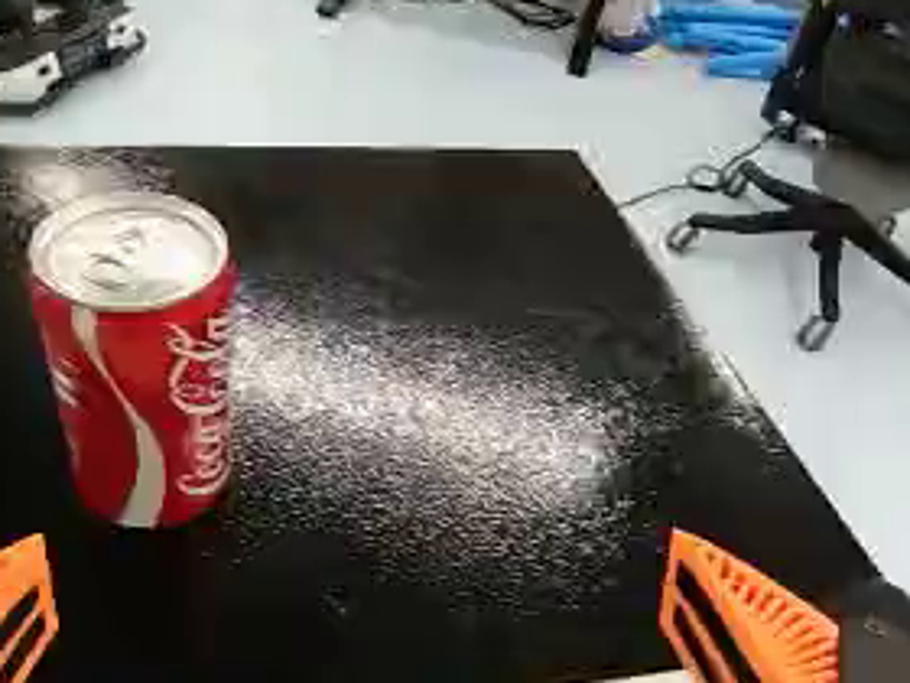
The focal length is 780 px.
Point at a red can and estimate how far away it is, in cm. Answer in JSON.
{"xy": [128, 268], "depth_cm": 22.2}
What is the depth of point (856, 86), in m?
1.576
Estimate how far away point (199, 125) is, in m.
2.068
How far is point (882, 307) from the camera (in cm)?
186.7
